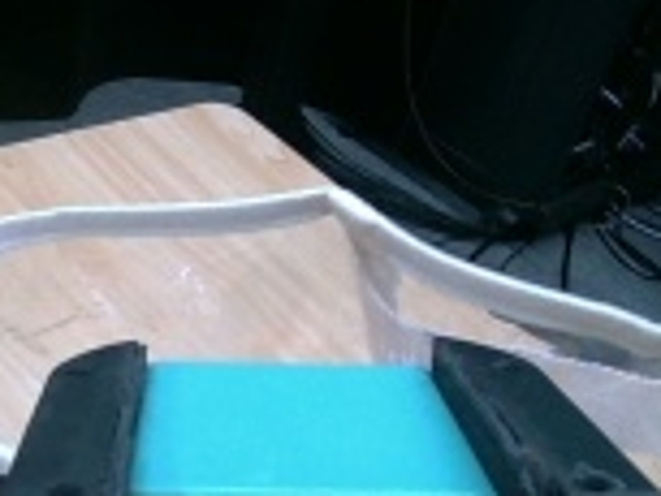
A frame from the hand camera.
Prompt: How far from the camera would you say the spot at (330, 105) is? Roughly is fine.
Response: 180 centimetres or so.

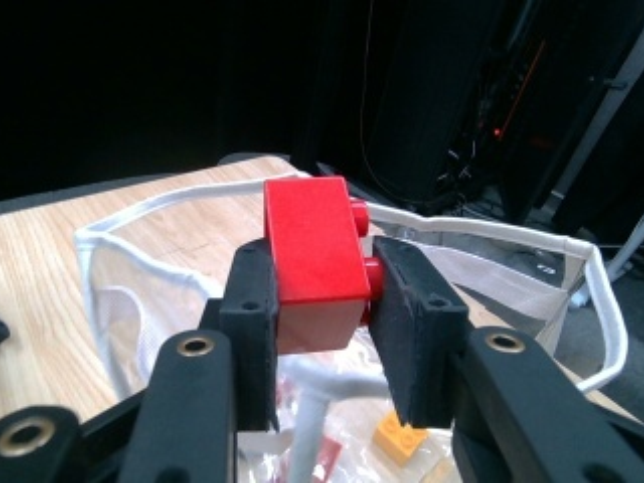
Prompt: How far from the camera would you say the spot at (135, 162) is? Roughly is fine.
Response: 150 centimetres or so.

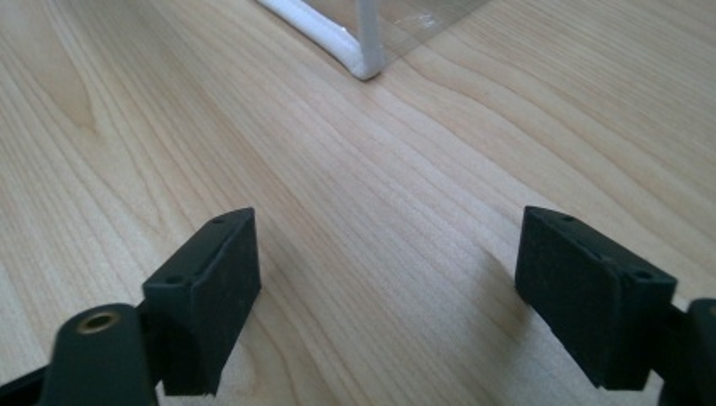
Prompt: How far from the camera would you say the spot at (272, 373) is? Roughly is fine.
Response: 9 centimetres or so.

